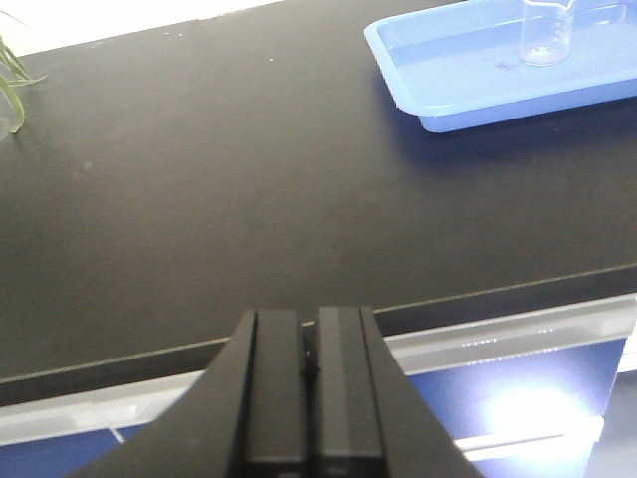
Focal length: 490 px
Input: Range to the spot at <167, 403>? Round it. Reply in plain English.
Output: 35 cm from the camera.
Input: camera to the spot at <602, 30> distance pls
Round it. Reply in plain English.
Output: Looks like 51 cm.
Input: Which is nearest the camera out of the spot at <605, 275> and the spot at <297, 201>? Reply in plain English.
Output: It's the spot at <605, 275>.
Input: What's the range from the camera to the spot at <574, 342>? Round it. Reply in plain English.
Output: Somewhere near 35 cm.
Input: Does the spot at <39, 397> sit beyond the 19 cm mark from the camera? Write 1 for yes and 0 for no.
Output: 1
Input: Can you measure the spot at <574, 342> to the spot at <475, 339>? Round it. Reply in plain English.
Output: 8 cm
